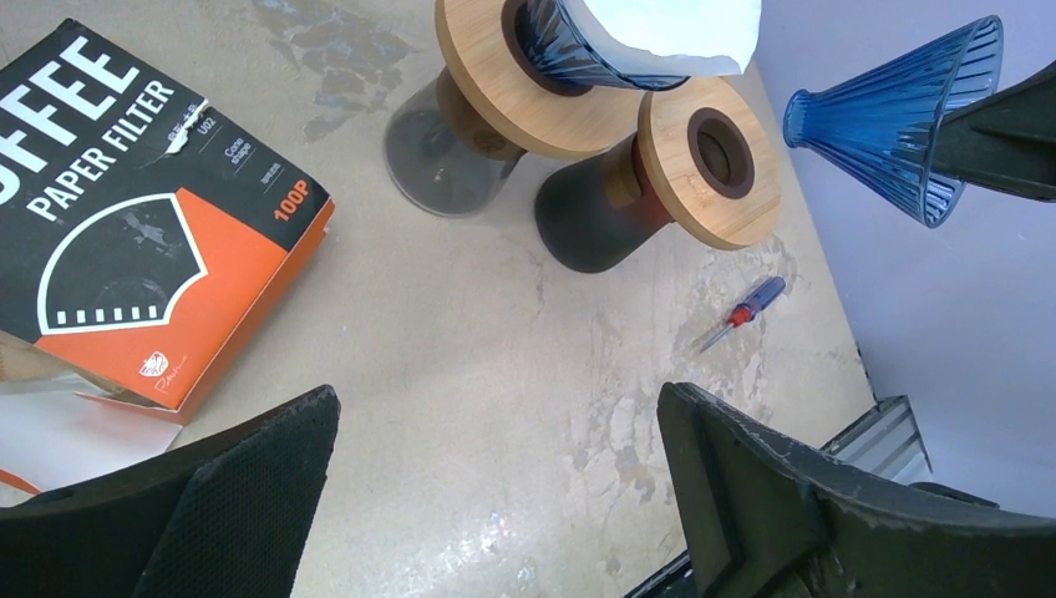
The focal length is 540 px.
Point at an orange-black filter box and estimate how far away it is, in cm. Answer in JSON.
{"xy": [163, 218], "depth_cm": 23.5}
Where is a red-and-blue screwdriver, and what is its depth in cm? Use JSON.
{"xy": [750, 308], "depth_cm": 52.4}
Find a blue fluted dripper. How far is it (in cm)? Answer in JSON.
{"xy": [867, 123], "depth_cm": 27.6}
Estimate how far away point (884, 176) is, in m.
0.273
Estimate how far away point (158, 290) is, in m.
0.227
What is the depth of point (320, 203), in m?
0.278
